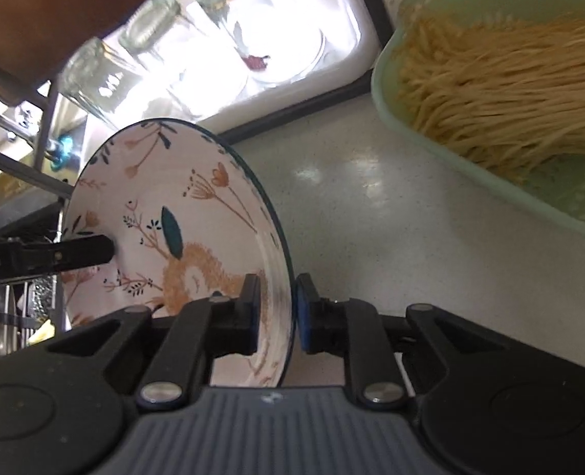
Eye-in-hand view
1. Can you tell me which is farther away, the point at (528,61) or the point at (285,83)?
The point at (285,83)
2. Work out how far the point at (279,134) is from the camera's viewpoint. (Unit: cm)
25.4 cm
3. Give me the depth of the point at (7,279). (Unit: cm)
16.2 cm
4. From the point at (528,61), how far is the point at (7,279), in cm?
27.8 cm
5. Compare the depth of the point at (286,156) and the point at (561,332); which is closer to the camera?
The point at (561,332)
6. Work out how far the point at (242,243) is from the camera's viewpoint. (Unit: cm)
17.0 cm
